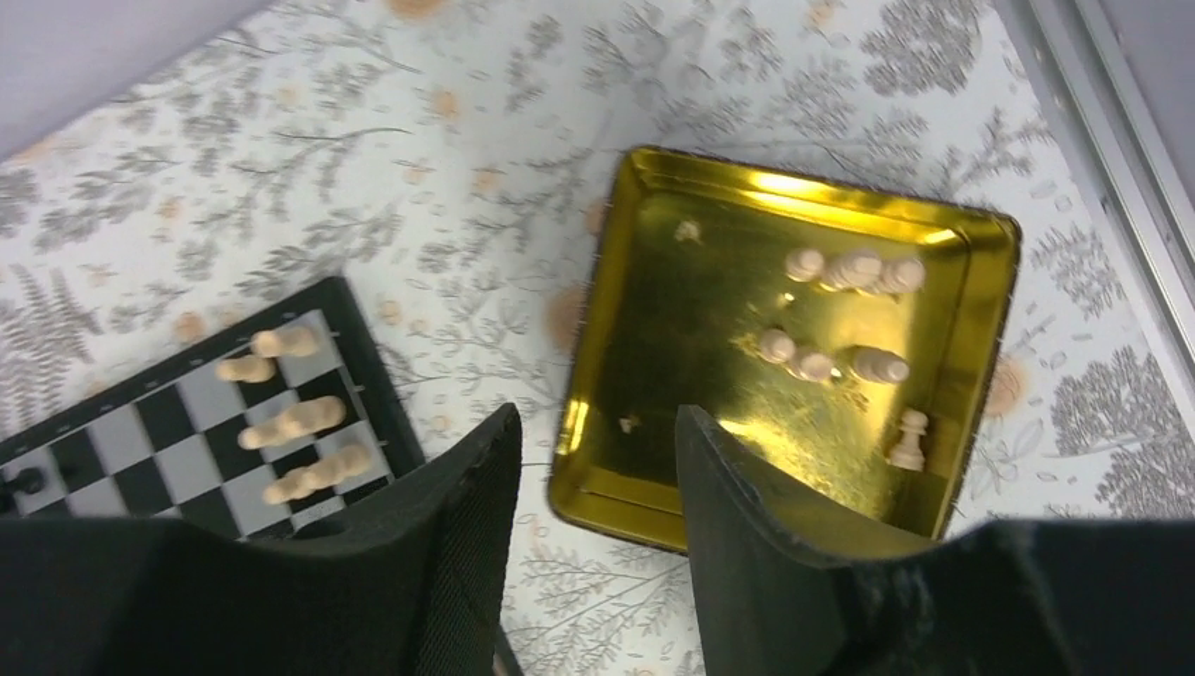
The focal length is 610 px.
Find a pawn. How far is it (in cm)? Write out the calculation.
Pixel: (906, 457)
Opposite edges: (905, 468), (910, 409)
Span in pixels = sqrt((910 - 905)^2 + (468 - 409)^2) = 59 px
Actual span ≈ 2.8 cm
Distance from the camera = focal length * actual span / span in pixels = 610 * 2.8 / 59 = 28.9 cm
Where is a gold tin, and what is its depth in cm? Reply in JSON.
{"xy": [710, 217], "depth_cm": 30.5}
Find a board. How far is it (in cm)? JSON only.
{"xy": [138, 454], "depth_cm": 34.2}
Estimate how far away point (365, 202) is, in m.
0.333
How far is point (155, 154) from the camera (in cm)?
34.9
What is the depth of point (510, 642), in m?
0.335
